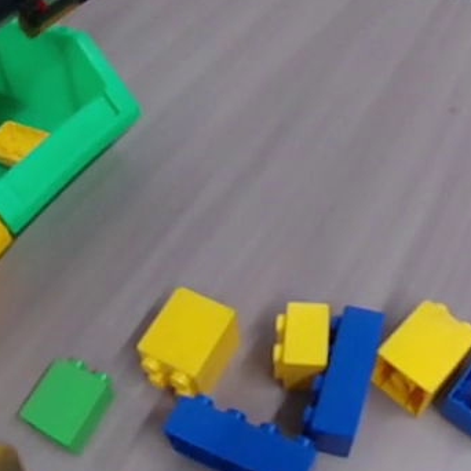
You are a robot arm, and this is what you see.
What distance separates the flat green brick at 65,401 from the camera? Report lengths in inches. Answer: Approximately 10.0 inches
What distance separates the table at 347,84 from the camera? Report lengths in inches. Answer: Approximately 16.7 inches
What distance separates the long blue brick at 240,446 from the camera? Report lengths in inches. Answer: Approximately 8.8 inches
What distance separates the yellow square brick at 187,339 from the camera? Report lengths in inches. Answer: Approximately 10.2 inches
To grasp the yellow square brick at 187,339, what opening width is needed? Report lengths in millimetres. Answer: Approximately 42 millimetres
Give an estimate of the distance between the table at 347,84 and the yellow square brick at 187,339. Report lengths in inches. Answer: Approximately 9.7 inches
